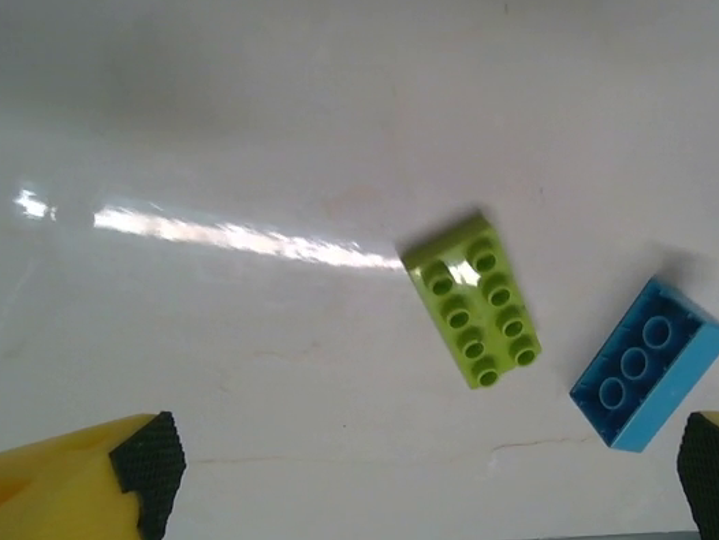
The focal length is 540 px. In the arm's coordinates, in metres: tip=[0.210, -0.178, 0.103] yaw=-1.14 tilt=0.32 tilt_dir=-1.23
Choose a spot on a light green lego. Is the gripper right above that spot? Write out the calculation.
Light green lego: pixel (461, 274)
Spot straight below the gripper: (334, 227)
Error right in the picture ≈ 0.039 m
Error up in the picture ≈ -0.019 m
Picture right, in the arm's axes = (cos(yaw), sin(yaw)) = (cos(-1.14), sin(-1.14)) = (0.418, -0.909)
Picture up, in the arm's axes = (-sin(yaw), cos(yaw)) = (0.909, 0.418)
Move = error right · picture right + error up · picture up = 0.039 · (0.418, -0.909) + (-0.019) · (0.909, 0.418) = (-0.001, -0.043) m
New position = tip + move = (0.210, -0.178) + (-0.001, -0.043) = (0.209, -0.221) m
Distance to move = √((-0.001)² + (-0.043)²) = 0.043 m
Lined up (within 0.02 m)? 0.043 ≥ 0.02, so no
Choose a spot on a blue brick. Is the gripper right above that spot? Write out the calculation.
Blue brick: pixel (667, 341)
Spot straight below the gripper: (334, 227)
Error right in the picture ≈ 0.117 m
Error up in the picture ≈ -0.056 m
Picture right, in the arm's axes = (cos(yaw), sin(yaw)) = (cos(-1.14), sin(-1.14)) = (0.418, -0.909)
Picture up, in the arm's axes = (-sin(yaw), cos(yaw)) = (0.909, 0.418)
Move = error right · picture right + error up · picture up = 0.117 · (0.418, -0.909) + (-0.056) · (0.909, 0.418) = (-0.002, -0.130) m
New position = tip + move = (0.210, -0.178) + (-0.002, -0.130) = (0.208, -0.308) m
Distance to move = √((-0.002)² + (-0.130)²) = 0.130 m
Lined up (within 0.02 m)? 0.130 ≥ 0.02, so no
